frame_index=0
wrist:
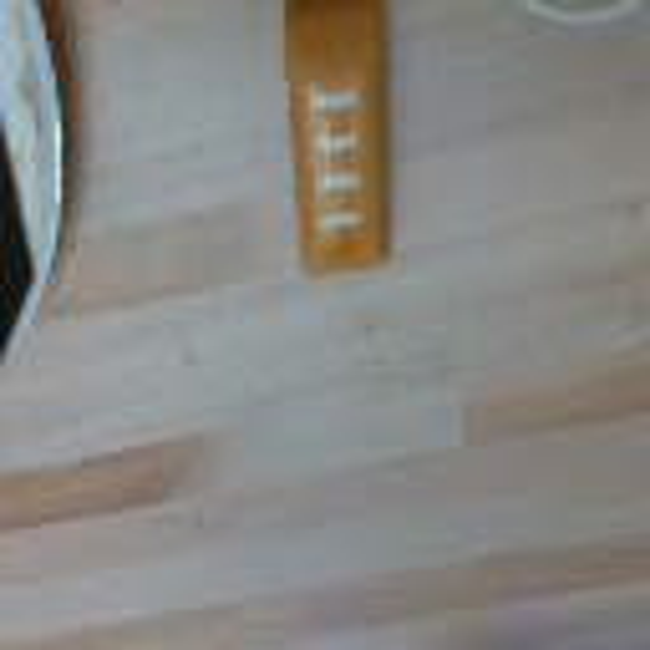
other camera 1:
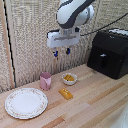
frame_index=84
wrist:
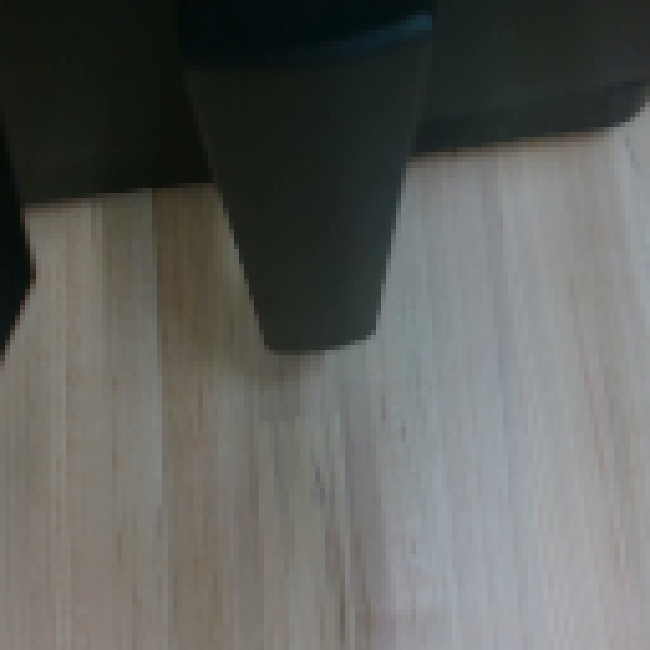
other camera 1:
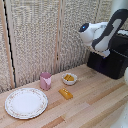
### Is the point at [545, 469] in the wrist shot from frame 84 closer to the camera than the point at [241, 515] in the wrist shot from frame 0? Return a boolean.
true

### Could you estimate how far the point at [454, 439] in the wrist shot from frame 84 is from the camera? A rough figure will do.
around 227 millimeters

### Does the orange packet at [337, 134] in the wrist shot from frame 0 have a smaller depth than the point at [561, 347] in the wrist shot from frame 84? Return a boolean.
false

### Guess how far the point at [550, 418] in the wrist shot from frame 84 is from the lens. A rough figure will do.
around 229 millimeters

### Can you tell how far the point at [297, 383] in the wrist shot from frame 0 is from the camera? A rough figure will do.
around 354 millimeters

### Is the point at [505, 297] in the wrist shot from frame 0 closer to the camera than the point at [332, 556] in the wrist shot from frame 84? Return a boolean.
false

